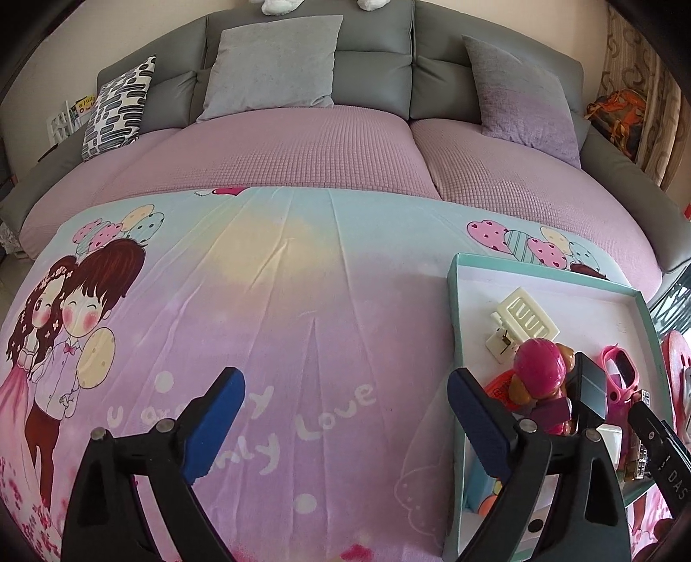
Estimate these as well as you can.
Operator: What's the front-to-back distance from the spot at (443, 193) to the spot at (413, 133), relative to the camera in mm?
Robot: 251 mm
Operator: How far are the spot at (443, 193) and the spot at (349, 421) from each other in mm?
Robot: 379 mm
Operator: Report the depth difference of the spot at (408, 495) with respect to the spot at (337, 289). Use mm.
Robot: -90 mm
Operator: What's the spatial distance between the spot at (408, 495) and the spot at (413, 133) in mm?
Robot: 802 mm
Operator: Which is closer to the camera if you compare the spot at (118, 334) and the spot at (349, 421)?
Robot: the spot at (349, 421)
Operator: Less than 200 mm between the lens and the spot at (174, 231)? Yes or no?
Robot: no
